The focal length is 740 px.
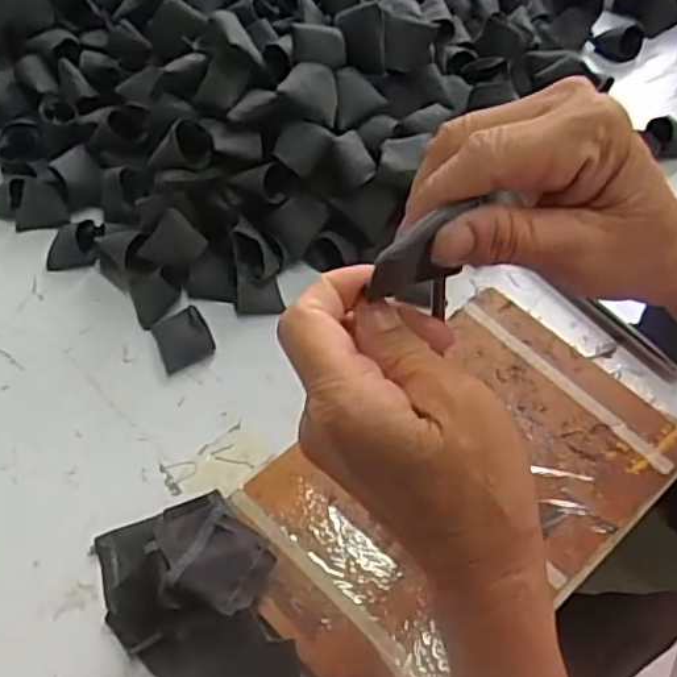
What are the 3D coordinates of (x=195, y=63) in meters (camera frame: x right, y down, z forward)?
(-0.103, -0.197, 0.566)

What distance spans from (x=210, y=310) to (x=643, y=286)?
0.35m

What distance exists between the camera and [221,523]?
42.0cm

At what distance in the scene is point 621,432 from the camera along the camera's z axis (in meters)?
0.47

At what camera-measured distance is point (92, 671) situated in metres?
0.40

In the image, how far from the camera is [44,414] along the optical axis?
50.9cm

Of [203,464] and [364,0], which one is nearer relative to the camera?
[203,464]

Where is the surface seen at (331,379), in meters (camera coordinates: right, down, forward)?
(-0.002, 0.013, 0.225)

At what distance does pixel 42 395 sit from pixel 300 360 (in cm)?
34.4

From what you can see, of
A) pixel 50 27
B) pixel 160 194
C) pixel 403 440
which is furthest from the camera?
pixel 50 27

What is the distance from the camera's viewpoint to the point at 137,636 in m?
0.40

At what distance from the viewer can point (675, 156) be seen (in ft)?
2.02

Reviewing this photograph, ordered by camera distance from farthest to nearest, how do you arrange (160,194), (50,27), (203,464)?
1. (50,27)
2. (160,194)
3. (203,464)

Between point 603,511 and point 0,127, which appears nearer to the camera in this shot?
point 603,511

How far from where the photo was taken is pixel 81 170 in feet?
1.99

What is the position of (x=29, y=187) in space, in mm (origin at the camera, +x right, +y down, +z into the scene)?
(-242, -116, 603)

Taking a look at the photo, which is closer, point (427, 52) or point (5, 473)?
point (5, 473)

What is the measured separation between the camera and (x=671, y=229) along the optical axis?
0.26m

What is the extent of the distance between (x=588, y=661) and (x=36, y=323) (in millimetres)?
452

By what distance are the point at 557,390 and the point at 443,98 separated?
0.817ft

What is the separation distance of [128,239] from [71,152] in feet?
0.37

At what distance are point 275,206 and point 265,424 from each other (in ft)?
0.53

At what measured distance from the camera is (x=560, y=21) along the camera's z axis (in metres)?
0.72
